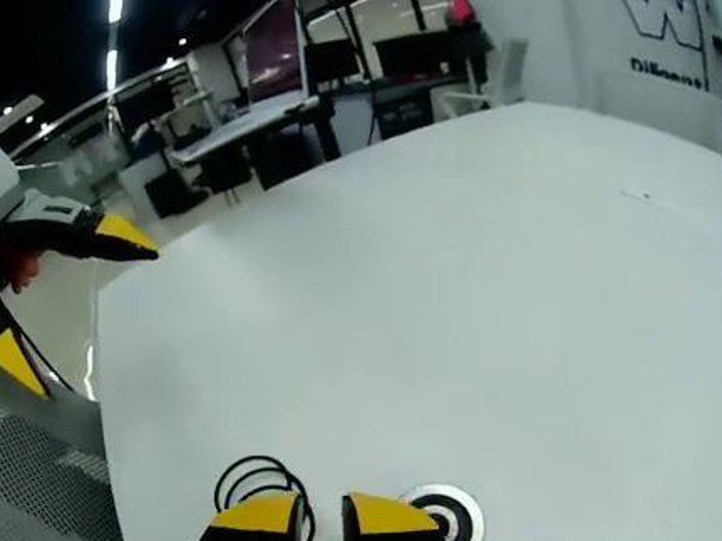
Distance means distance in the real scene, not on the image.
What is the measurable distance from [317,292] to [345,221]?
12.8 cm

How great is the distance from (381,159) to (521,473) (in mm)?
523

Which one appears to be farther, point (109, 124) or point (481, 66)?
point (109, 124)

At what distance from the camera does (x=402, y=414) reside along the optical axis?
0.180m

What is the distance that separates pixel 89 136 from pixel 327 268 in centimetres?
544.1

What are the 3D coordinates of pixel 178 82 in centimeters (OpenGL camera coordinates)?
(-254.8, 287.3, -418.9)

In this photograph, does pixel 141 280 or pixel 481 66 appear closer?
pixel 141 280

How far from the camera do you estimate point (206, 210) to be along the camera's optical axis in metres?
3.105

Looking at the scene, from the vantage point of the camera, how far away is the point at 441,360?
0.678 ft

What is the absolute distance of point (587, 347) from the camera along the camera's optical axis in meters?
0.189

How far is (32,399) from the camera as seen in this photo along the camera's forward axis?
179 mm

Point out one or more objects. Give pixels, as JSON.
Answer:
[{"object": "rings", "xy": [265, 481]}]

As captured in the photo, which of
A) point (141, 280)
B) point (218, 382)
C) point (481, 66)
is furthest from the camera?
point (481, 66)

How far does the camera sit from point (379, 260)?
313 millimetres

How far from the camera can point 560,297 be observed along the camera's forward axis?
23.1cm

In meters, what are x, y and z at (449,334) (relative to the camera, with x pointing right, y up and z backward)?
(0.058, -0.040, -0.223)

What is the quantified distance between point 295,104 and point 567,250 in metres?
0.524

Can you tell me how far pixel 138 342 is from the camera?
0.283 m
